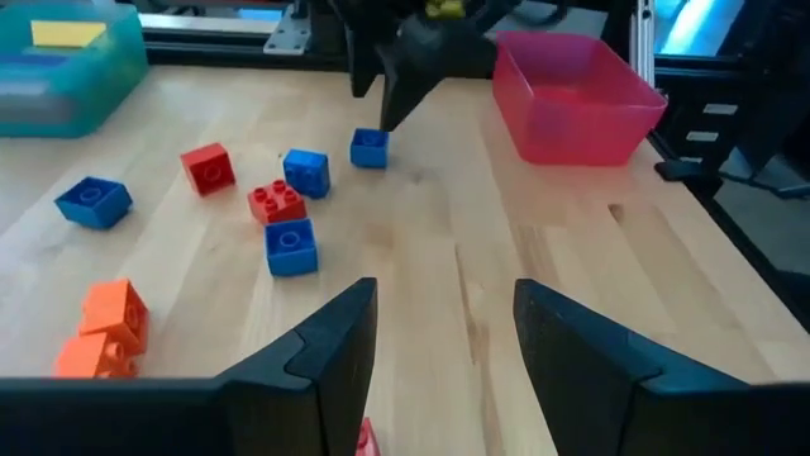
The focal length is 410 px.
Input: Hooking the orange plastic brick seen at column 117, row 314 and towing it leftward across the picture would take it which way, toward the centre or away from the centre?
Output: away from the centre
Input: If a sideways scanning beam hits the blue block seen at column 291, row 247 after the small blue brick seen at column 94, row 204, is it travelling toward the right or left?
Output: right
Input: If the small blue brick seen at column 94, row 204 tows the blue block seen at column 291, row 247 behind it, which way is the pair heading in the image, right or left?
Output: left
